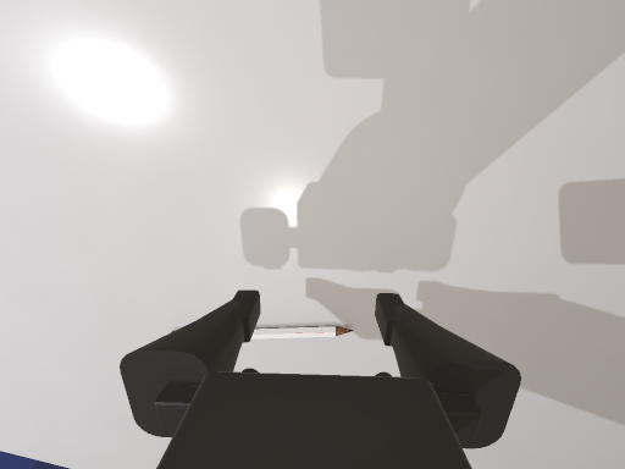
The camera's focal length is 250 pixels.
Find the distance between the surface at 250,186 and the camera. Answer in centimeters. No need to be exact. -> ~14 centimeters.
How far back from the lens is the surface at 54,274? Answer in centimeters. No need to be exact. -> ~16 centimeters.
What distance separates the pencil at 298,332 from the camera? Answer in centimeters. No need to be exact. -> ~16 centimeters.
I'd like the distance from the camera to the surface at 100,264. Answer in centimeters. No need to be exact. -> ~16 centimeters.
